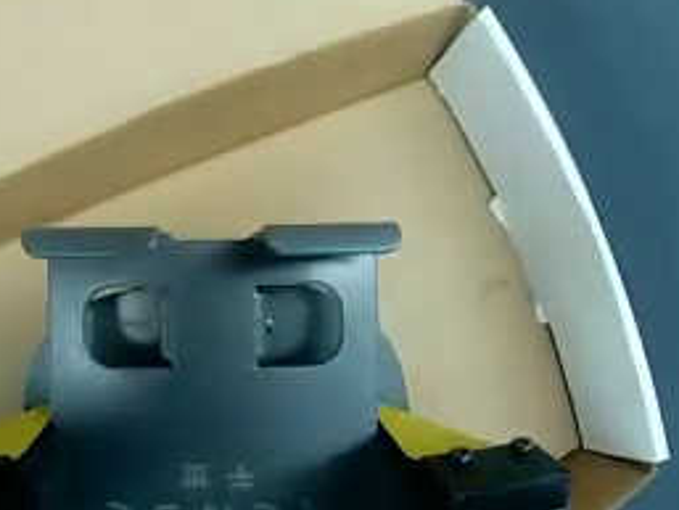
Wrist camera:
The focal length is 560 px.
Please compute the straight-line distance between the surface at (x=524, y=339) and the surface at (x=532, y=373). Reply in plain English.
They're about 1.2 cm apart.
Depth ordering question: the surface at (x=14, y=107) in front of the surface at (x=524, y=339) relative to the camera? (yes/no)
yes
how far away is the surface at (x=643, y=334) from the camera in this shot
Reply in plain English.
The depth is 19.4 cm.
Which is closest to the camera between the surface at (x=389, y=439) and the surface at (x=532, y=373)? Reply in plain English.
Pretty sure it's the surface at (x=389, y=439).
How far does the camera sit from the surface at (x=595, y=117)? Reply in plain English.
The camera is 19.9 cm from the surface at (x=595, y=117).
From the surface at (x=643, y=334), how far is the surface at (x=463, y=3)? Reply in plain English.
Roughly 13.9 cm in a straight line.
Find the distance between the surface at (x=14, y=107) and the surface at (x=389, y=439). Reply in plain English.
That's roughly 11.7 cm.
